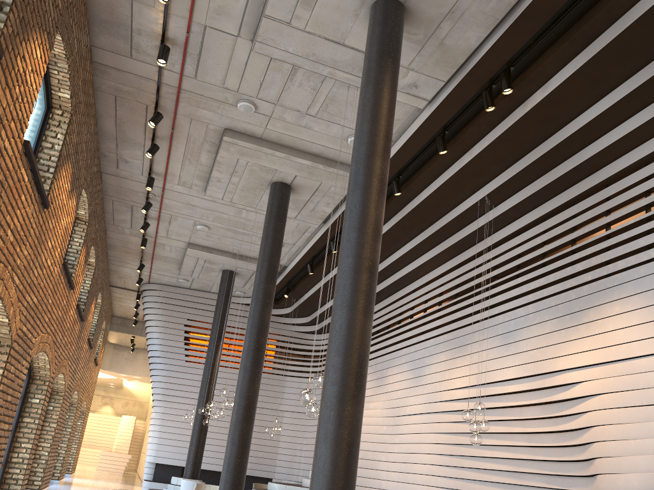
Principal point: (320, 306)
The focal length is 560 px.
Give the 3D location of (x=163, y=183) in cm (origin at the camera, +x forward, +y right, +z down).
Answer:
(1081, -302, -235)

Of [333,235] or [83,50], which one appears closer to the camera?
[83,50]

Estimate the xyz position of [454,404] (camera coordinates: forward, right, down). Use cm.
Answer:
(952, 227, 166)

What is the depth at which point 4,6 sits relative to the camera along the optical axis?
426 cm

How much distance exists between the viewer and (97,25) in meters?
6.94

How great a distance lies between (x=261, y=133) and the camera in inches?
345

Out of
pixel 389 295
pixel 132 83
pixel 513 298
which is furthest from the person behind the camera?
pixel 389 295

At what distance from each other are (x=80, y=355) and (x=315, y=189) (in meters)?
8.12

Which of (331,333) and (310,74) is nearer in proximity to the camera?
(331,333)

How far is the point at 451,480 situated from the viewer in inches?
370

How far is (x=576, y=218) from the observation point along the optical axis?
25.0 feet

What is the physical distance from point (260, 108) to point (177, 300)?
1018 centimetres

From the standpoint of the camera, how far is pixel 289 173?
31.3 feet

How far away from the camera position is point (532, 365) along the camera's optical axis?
7763 millimetres

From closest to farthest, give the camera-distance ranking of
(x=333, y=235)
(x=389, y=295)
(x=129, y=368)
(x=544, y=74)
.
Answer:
1. (x=544, y=74)
2. (x=333, y=235)
3. (x=389, y=295)
4. (x=129, y=368)

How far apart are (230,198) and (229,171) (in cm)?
105

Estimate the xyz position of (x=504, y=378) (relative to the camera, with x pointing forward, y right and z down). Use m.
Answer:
(8.28, 2.71, 1.06)

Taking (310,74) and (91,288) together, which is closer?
(310,74)

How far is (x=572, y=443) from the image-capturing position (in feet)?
23.5

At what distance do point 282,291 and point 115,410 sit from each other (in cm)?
2363

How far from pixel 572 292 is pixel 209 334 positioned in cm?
1217

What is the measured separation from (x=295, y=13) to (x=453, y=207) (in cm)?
441

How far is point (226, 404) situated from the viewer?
1019cm
